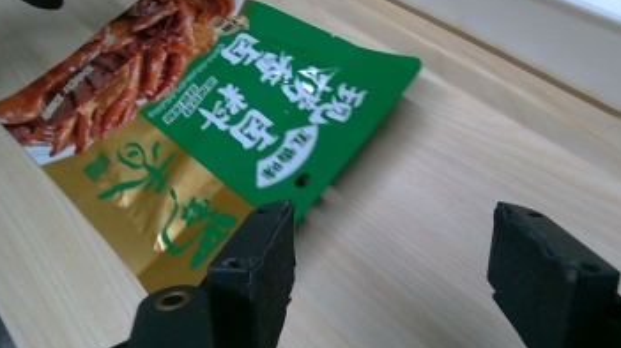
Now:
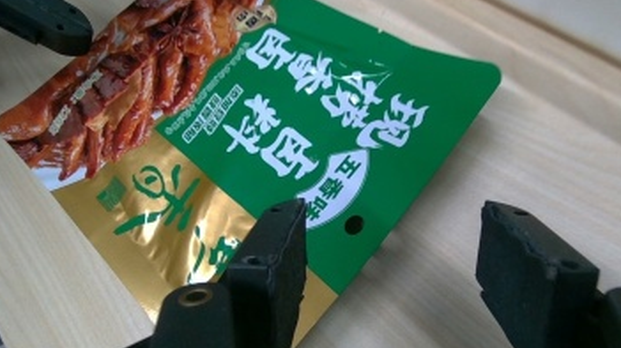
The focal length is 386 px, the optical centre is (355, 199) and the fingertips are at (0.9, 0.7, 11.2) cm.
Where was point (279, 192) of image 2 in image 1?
[244, 161]
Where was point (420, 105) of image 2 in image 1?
[360, 90]
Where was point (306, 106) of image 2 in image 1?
[270, 93]
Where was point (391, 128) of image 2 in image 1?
[337, 108]
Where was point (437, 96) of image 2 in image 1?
[374, 83]
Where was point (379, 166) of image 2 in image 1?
[325, 137]
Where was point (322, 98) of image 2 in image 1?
[283, 86]
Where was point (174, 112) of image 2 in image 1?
[156, 99]
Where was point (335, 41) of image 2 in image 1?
[295, 43]
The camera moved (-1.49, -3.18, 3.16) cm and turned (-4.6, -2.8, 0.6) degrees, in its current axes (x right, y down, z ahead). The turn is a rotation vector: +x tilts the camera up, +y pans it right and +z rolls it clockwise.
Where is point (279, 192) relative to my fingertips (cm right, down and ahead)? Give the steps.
In image 1: (244, 161)
Lens distortion: small
Corrected for the turn = (244, 161) rotated by (4.6, 2.8, -0.6) degrees = (263, 131)
Parallax in y = 131 - 192 = -61 px
Pixels from centre = 131 - 199 = -68 px
Depth = (focal length × move down - pixels from centre × move ahead) / parallax = (386 × (-3.18) - (-68) × 3.16) / (-61) = (-1227.48 - (-214.88)) / (-61) = -1012.6 / (-61) = 16.6 cm
Right of the camera = (x - centre x) × depth / focal length = (279 - 355) × 16.6 / 386 = -3.3 cm
Down from the camera = (y - centre y) × depth / focal length = (192 - 199) × 16.6 / 386 = -0.3 cm
From the fingertips = (right, down, depth) - fingertips = (-3.3, -0.3, 16.6) - (0.9, 0.7, 11.2) = (-4.2, -1.0, 5.4) cm
Would closing now pinch that exact spot? no
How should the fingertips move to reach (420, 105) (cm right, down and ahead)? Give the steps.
In image 1: (360, 90)
Lens distortion: small
Corrected for the turn = (360, 90) rotated by (4.6, 2.8, -0.6) degrees = (378, 55)
Parallax in y = 55 - 105 = -50 px
Pixels from centre = 55 - 199 = -144 px
Depth = (focal length × move down - pixels from centre × move ahead) / parallax = (386 × (-3.18) - (-144) × 3.16) / (-50) = (-1227.48 - (-455.04)) / (-50) = -772.44 / (-50) = 15.4 cm
Right of the camera = (x - centre x) × depth / focal length = (420 - 355) × 15.4 / 386 = 2.6 cm
Down from the camera = (y - centre y) × depth / focal length = (105 - 199) × 15.4 / 386 = -3.8 cm
From the fingertips = (right, down, depth) - fingertips = (2.6, -3.8, 15.4) - (0.9, 0.7, 11.2) = (1.7, -4.5, 4.2) cm
Would closing now pinch that exact spot? no
